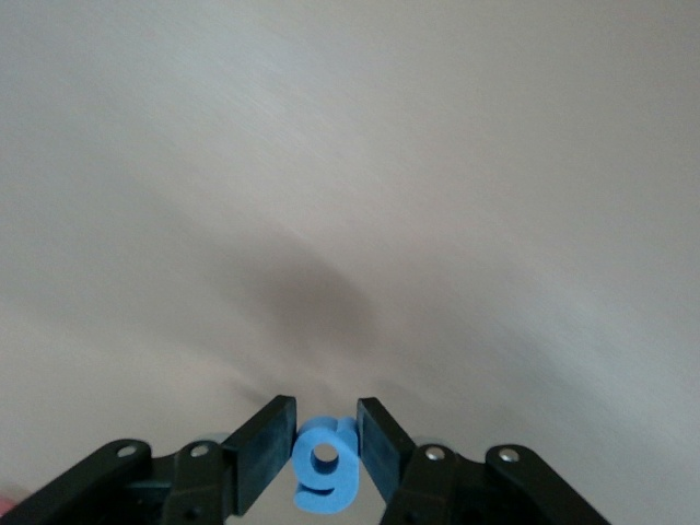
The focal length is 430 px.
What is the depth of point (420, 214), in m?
0.18
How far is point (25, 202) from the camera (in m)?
0.18
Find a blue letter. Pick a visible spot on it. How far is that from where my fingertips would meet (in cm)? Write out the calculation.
Where the fingertips would meet: pixel (326, 427), depth ~ 16.4 cm
Blue letter: pixel (324, 477), depth ~ 14.3 cm
Ahead = object depth - fingertip depth = 14.3 - 16.4 = -2.1 cm
Right of the fingertips ~ 0.0 cm
Down from the fingertips ~ 0.9 cm
Straight-line distance = sqrt(ahead**2 + right**2 + down**2) = sqrt((-2.1)**2 + 0.0**2 + 0.9**2) = 2.3 cm
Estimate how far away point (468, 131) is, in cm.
18.0
